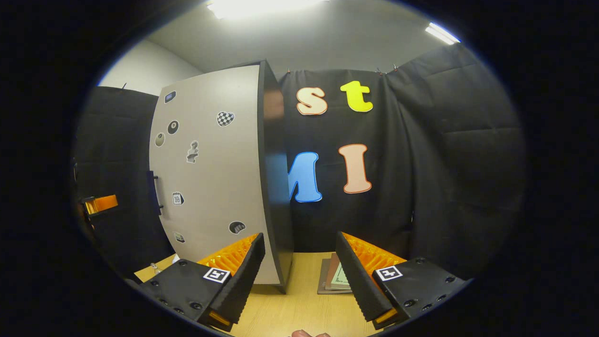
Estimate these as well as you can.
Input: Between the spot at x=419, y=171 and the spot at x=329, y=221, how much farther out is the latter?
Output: Roughly 19.4 cm
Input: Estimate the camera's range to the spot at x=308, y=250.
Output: Roughly 79.0 cm
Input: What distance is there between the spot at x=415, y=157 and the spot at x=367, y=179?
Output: Roughly 31.8 cm
